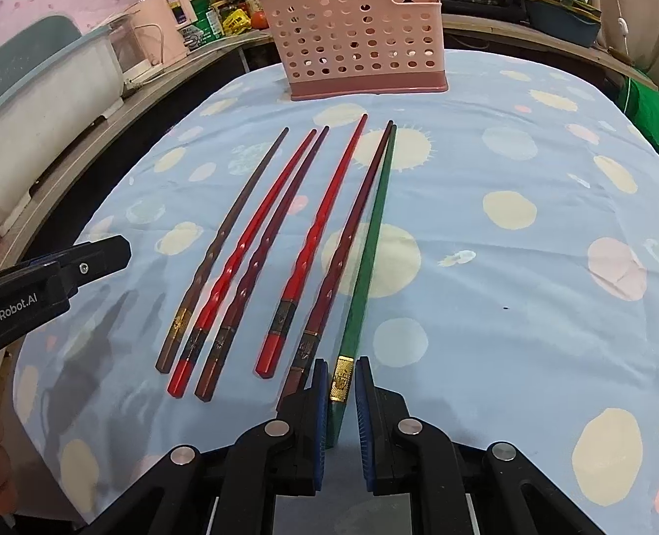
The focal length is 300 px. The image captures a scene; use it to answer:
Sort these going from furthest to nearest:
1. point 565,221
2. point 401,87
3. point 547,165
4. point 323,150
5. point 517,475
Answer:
point 401,87 → point 323,150 → point 547,165 → point 565,221 → point 517,475

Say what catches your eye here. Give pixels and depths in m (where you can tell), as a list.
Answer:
- pink perforated utensil holder (363, 26)
- green chopstick (370, 238): 0.173 m

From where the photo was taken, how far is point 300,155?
0.24 metres

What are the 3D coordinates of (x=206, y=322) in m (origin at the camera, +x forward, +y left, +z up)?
(0.161, 0.069, -0.030)

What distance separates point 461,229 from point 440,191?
35 mm

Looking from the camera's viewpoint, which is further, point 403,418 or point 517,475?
point 403,418

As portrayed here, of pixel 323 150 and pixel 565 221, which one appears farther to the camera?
pixel 323 150

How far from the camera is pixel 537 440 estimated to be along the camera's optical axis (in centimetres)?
8.9

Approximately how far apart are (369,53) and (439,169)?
0.18 metres

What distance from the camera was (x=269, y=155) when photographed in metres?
0.26

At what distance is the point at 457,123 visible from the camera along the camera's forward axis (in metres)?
0.23

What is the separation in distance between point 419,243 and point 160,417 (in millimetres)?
173

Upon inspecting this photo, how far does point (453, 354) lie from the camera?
0.12 m

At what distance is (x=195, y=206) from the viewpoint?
23.9cm

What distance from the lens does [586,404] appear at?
0.09 metres

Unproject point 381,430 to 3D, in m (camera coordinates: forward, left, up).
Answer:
(0.074, -0.014, -0.044)

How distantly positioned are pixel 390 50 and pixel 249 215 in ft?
0.76

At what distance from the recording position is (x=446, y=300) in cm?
13.9
